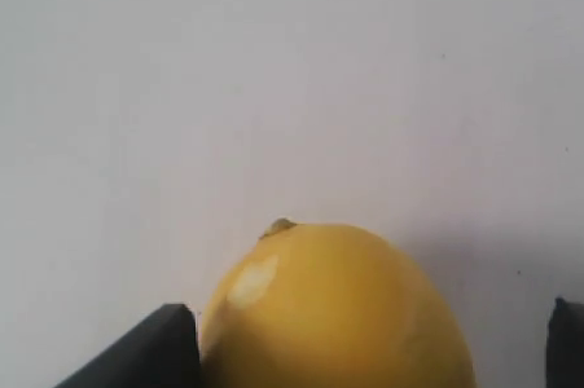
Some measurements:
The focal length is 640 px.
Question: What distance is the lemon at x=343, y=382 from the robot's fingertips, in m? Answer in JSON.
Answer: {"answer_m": 0.012}

